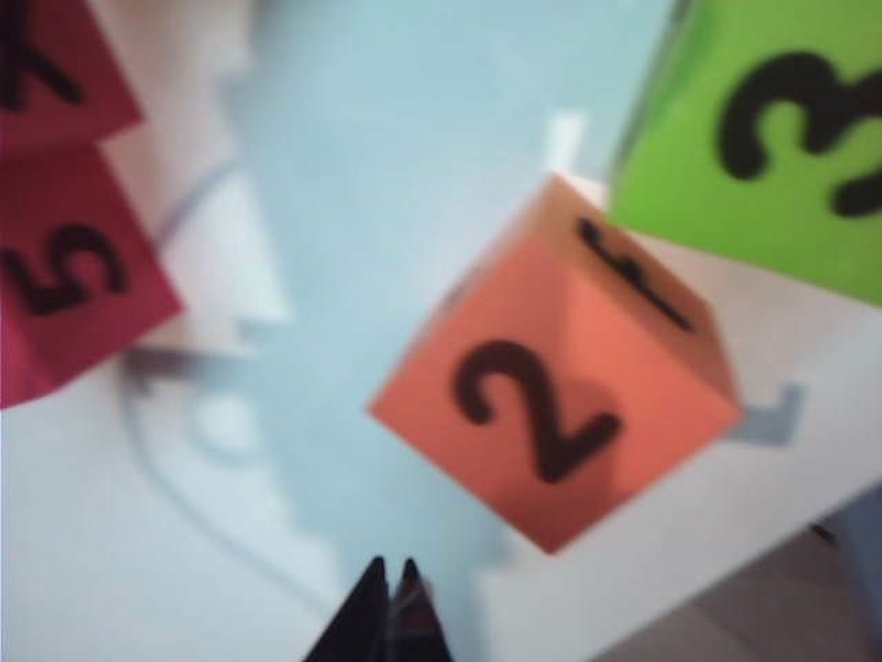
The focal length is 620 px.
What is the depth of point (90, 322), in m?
0.15
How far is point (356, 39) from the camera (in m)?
0.14
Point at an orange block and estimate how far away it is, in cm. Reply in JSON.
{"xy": [568, 375], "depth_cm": 11.1}
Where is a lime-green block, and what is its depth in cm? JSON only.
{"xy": [751, 164], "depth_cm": 9.1}
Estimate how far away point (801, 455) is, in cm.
16.1
